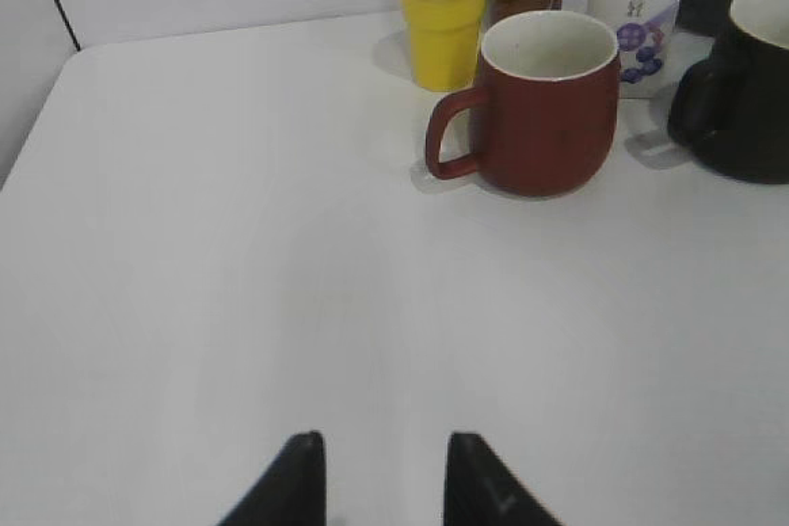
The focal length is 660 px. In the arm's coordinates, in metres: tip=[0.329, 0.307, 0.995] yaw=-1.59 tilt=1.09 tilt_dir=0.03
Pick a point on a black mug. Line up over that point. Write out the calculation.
Black mug: pixel (747, 95)
Going straight down, the gripper lands: below the picture
Error right in the picture ~ 0.200 m
Error up in the picture ~ 0.285 m
Picture right, in the arm's axes = (cos(yaw), sin(yaw)) = (cos(-1.59), sin(-1.59)) = (-0.019, -1.000)
Picture up, in the arm's axes = (-sin(yaw), cos(yaw)) = (1.000, -0.019)
Move = error right * picture right + error up * picture up = 0.200 * (-0.019, -1.000) + 0.285 * (1.000, -0.019) = (0.281, -0.205) m
New position = tip + move = (0.329, 0.307) + (0.281, -0.205) = (0.610, 0.102) m
Length of the move = sqrt(0.281**2 + (-0.205)**2) = 0.348 m
Lined up already (within 0.02 m)? 0.348 >= 0.02, so no
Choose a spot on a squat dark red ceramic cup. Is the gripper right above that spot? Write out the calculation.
Squat dark red ceramic cup: pixel (542, 102)
Going straight down, the gripper lands: below the picture
Error right in the picture ~ 0.083 m
Error up in the picture ~ 0.271 m
Picture right, in the arm's axes = (cos(yaw), sin(yaw)) = (cos(-1.59), sin(-1.59)) = (-0.019, -1.000)
Picture up, in the arm's axes = (-sin(yaw), cos(yaw)) = (1.000, -0.019)
Move = error right * picture right + error up * picture up = 0.083 * (-0.019, -1.000) + 0.271 * (1.000, -0.019) = (0.269, -0.088) m
New position = tip + move = (0.329, 0.307) + (0.269, -0.088) = (0.598, 0.219) m
Length of the move = sqrt(0.269**2 + (-0.088)**2) = 0.283 m
Lined up (within 0.02 m)? 0.283 >= 0.02, so no
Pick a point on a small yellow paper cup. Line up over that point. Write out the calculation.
Small yellow paper cup: pixel (445, 38)
Going straight down, the gripper lands: below the picture
Error right in the picture ~ 0.039 m
Error up in the picture ~ 0.402 m
Picture right, in the arm's axes = (cos(yaw), sin(yaw)) = (cos(-1.59), sin(-1.59)) = (-0.019, -1.000)
Picture up, in the arm's axes = (-sin(yaw), cos(yaw)) = (1.000, -0.019)
Move = error right * picture right + error up * picture up = 0.039 * (-0.019, -1.000) + 0.402 * (1.000, -0.019) = (0.401, -0.047) m
New position = tip + move = (0.329, 0.307) + (0.401, -0.047) = (0.730, 0.260) m
Length of the move = sqrt(0.401**2 + (-0.047)**2) = 0.404 m
Lined up already (within 0.02 m)? 0.404 >= 0.02, so no
